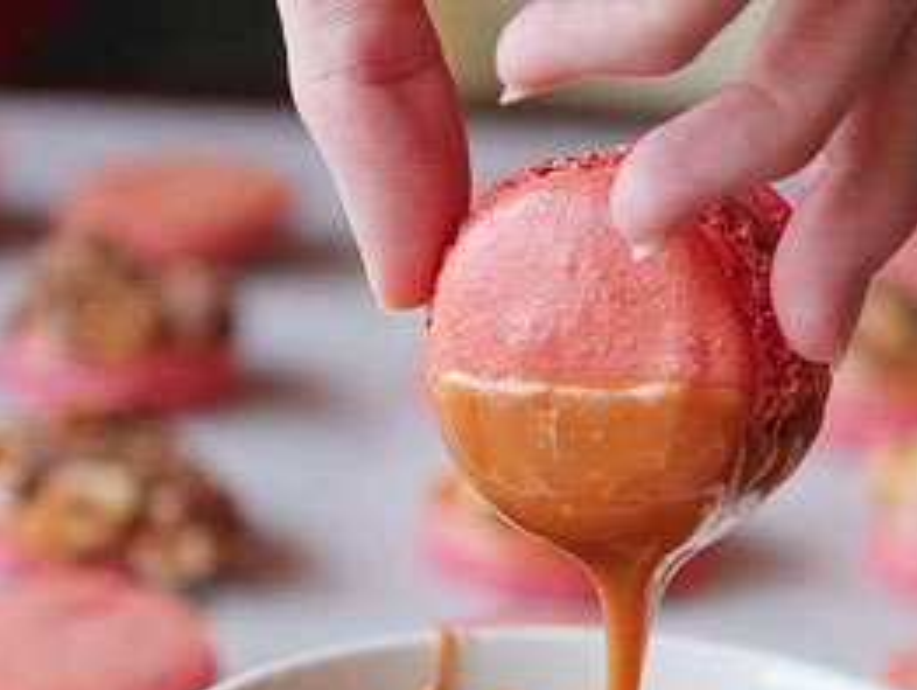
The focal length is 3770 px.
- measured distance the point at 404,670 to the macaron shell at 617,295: 7.7cm
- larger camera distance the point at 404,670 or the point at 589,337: the point at 404,670
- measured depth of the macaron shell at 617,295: 40.6cm
